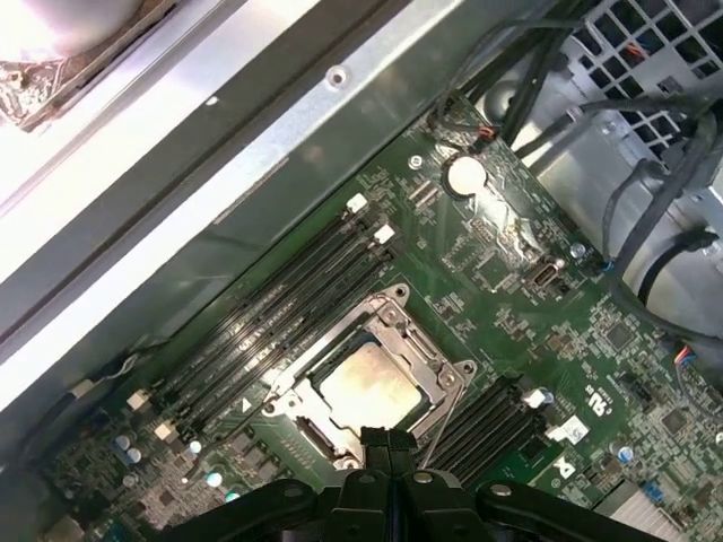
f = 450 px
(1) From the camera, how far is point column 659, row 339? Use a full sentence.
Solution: Along the camera's viewing axis, point column 659, row 339 is 250 millimetres out.
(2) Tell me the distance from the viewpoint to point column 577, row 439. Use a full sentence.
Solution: Point column 577, row 439 is at a depth of 250 millimetres.
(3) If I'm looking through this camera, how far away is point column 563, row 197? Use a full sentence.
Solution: The estimated depth of point column 563, row 197 from the camera is 261 millimetres.
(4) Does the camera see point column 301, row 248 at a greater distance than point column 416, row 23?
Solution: Yes.
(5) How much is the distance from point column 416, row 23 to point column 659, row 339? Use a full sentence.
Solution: The distance of point column 416, row 23 from point column 659, row 339 is about 240 millimetres.
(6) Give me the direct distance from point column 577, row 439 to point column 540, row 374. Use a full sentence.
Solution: Measured point to point, point column 577, row 439 and point column 540, row 374 are 44 millimetres apart.
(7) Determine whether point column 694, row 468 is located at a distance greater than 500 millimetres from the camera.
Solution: No.
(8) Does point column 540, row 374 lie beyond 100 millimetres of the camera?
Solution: Yes.
